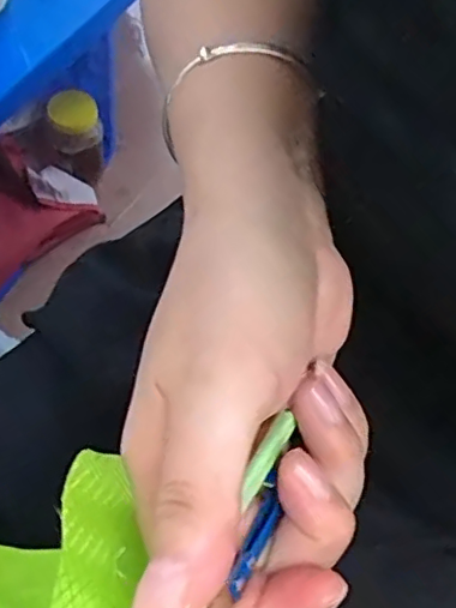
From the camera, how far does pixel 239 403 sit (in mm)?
167

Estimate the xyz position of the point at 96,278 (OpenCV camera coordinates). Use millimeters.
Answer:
(-83, -16, 422)

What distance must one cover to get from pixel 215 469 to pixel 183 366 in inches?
1.08

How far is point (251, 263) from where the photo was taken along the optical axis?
0.590 ft

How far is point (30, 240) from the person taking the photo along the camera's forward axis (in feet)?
3.169

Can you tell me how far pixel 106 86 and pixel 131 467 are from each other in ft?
2.853

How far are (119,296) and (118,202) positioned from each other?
0.673 m

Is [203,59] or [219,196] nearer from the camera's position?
[219,196]

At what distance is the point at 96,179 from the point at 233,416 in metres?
0.920

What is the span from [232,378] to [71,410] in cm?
23.8

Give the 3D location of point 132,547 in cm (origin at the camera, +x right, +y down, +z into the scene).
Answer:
(-2.7, 6.9, 19.1)

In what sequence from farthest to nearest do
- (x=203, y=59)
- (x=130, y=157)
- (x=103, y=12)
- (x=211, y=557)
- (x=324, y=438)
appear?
(x=130, y=157) → (x=103, y=12) → (x=203, y=59) → (x=324, y=438) → (x=211, y=557)

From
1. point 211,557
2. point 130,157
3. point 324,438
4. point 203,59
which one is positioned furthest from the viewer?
point 130,157

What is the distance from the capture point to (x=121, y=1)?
65.2 centimetres

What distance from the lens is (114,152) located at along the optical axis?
1.046 meters

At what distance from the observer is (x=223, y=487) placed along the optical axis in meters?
0.161

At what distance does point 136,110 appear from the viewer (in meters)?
1.107

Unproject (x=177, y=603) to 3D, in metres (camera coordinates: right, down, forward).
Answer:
(-0.012, 0.067, 0.151)

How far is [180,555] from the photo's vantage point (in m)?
0.155

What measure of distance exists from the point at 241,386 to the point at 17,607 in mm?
108

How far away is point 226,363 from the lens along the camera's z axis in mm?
168

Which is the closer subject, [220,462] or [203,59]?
[220,462]

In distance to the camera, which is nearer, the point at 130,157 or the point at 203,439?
the point at 203,439
